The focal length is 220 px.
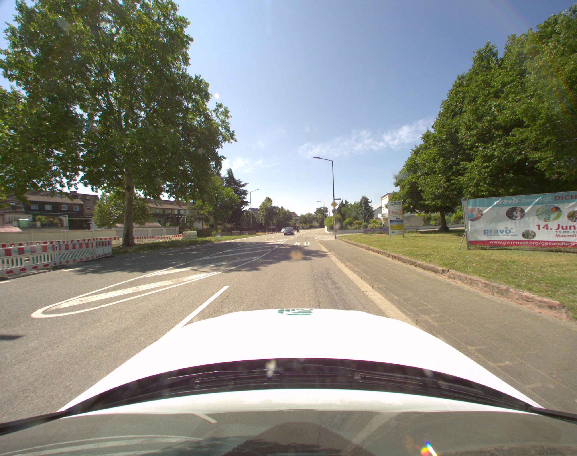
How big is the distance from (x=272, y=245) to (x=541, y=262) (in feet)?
54.9

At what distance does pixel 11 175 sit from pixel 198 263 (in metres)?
12.0

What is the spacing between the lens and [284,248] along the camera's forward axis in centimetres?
1677

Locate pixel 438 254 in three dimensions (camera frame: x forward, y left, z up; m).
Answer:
(7.64, -5.17, -0.97)

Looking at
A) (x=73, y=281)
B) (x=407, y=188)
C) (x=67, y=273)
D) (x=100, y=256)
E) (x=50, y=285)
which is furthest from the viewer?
(x=407, y=188)

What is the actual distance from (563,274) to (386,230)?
1705cm

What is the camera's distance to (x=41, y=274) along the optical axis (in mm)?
8040

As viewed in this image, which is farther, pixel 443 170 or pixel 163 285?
pixel 443 170

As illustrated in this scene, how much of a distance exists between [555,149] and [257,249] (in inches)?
635

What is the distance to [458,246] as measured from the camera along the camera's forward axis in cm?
960

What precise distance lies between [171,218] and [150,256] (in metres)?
54.7

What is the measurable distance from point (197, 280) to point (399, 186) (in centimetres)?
2065

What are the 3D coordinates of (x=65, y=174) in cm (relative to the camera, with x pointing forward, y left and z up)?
(1459, 1532, 348)

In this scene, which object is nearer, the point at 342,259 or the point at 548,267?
the point at 548,267

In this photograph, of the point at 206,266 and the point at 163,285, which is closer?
the point at 163,285

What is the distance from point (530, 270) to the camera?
4837 millimetres

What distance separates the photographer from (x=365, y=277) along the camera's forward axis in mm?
6327

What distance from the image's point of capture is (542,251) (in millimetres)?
7189

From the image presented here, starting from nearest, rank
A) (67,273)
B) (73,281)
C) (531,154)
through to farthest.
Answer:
(73,281), (67,273), (531,154)

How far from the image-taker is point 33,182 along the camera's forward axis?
1279cm

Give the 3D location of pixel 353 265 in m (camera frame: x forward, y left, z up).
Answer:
(8.15, -2.29, -1.45)

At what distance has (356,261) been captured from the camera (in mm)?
8822

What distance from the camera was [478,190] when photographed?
12540 millimetres
